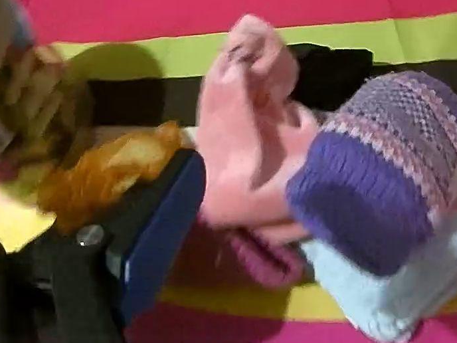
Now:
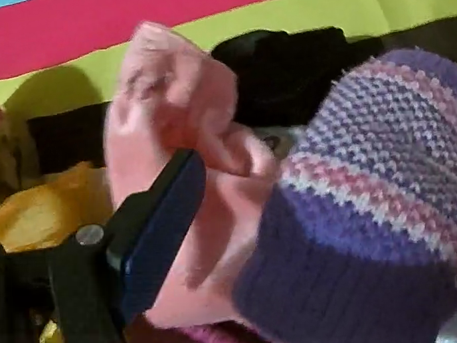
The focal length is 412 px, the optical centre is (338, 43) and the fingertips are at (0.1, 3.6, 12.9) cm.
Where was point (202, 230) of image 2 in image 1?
[262, 155]
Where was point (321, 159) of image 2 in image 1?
[355, 117]
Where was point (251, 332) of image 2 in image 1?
[271, 250]
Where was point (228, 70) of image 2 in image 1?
[294, 61]
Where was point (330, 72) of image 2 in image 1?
[359, 78]
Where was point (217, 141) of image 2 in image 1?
[279, 104]
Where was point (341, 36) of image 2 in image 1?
[370, 58]
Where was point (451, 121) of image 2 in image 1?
[439, 118]
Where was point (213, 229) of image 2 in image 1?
[270, 157]
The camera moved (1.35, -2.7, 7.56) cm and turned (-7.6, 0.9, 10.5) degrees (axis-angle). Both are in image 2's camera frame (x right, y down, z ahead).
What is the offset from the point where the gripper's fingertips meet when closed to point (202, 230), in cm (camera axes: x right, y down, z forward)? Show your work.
Same point in image 1: (262, 155)
Lens distortion: too large to triangulate
Depth by eye ~ 11.3 cm
Right of the camera ~ -4.2 cm
Down from the camera ~ 5.8 cm
Offset = (right, down, depth) - fingertips = (-4.2, 5.8, 11.3) - (0.1, 3.6, 12.9) = (-4.3, 2.2, -1.6) cm
Between the fingers? maybe
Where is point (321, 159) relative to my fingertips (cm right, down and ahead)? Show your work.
Same point in image 1: (355, 117)
Lens distortion: small
With the camera's turn undone = (355, 117) rotated by (7.6, -0.9, -10.5) degrees = (356, 58)
Parallax in y = 58 - 159 = -101 px
Pixels from centre = 58 - 43 = 15 px
Depth = (focal length * move down - pixels from centre * move ahead) / parallax = (412 * (-2.7) - 15 * 7.56) / (-101) = (-1112.4 - 113.4) / (-101) = -1225.8 / (-101) = 12.1 cm
Right of the camera = (x - centre x) * depth / focal length = (321 - 338) * 12.1 / 412 = -0.5 cm
Down from the camera = (y - centre y) * depth / focal length = (159 - 43) * 12.1 / 412 = 3.4 cm
Offset = (right, down, depth) - fingertips = (-0.5, 3.4, 12.1) - (0.1, 3.6, 12.9) = (-0.6, -0.2, -0.8) cm
Between the fingers? yes
